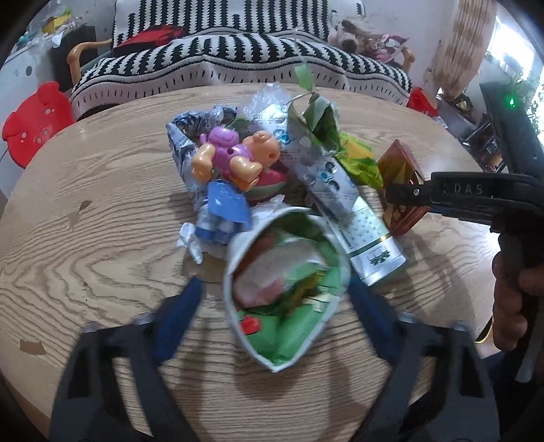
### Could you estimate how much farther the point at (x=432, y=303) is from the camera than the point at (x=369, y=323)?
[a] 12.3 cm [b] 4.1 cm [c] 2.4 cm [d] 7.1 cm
[d] 7.1 cm

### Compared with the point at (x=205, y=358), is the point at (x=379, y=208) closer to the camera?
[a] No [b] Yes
[a] No

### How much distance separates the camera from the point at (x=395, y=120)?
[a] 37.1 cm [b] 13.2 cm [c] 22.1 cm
[a] 37.1 cm

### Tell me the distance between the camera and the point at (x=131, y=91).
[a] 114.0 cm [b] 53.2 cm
[b] 53.2 cm

